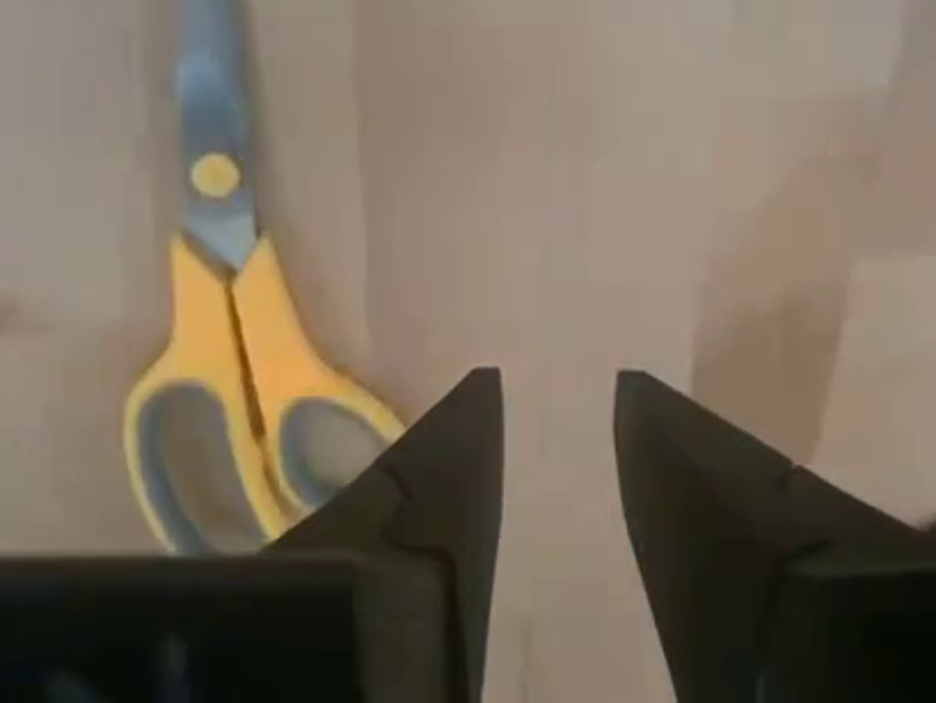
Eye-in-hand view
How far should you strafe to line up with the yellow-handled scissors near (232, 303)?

Left by 0.077 meters.

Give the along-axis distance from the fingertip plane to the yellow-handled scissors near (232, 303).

Approximately 0.077 meters.

